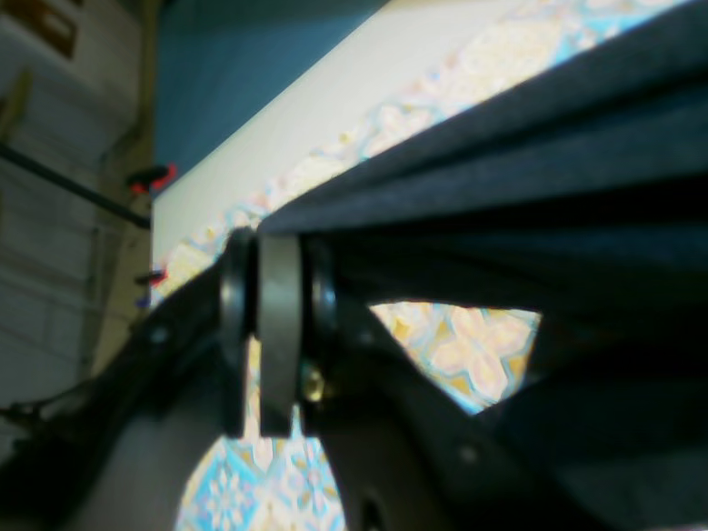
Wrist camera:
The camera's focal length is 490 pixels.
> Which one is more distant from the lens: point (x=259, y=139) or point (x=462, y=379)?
Point (x=259, y=139) lies farther out.
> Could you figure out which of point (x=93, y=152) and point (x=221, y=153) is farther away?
Point (x=93, y=152) is the farther one.
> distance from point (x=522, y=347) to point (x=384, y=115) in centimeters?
Roughly 32.6 cm.
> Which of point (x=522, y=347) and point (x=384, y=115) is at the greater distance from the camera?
That's point (x=384, y=115).
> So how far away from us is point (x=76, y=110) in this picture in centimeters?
263.5 cm from the camera.
